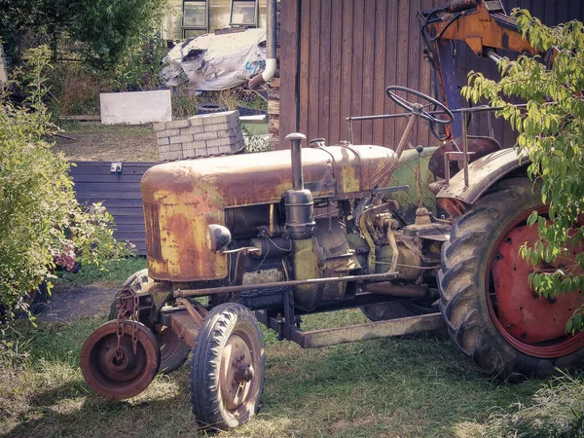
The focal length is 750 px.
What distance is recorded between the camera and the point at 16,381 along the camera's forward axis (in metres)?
4.42

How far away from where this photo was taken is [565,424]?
133 inches

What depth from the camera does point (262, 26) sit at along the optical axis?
19047 millimetres

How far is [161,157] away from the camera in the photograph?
372 inches

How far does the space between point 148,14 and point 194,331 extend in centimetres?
1229

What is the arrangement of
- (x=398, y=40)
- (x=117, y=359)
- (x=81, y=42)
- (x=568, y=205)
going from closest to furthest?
(x=568, y=205)
(x=117, y=359)
(x=398, y=40)
(x=81, y=42)

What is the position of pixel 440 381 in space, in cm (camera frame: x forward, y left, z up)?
(441, -88, -96)

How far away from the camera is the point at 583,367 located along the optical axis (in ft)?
14.5

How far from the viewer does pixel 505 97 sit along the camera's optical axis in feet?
24.8

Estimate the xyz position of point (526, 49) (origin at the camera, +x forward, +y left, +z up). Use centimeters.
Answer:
(502, -158, 114)

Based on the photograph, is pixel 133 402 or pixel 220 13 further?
pixel 220 13

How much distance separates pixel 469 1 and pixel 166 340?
326 cm

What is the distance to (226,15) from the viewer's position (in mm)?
19906

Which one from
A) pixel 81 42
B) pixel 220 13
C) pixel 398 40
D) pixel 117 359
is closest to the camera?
pixel 117 359

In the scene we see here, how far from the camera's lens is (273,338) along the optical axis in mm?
5461

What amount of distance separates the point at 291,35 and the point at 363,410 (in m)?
5.03

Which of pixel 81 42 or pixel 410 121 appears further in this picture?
pixel 81 42

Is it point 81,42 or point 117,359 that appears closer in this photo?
point 117,359

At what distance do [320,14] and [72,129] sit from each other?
7.17m

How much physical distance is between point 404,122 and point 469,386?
4.08 meters

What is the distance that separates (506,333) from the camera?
4379mm

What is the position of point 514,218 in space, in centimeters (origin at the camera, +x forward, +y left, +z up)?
(439, -131, 0)

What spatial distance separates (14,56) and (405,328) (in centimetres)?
1160
